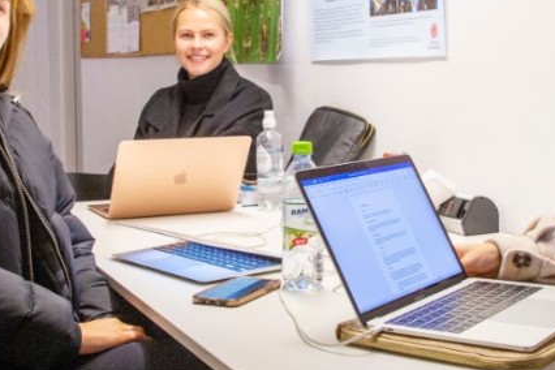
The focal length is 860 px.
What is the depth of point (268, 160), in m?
2.76
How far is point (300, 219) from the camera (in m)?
1.68
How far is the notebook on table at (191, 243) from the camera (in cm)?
195.8
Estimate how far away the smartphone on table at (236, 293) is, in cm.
155.3
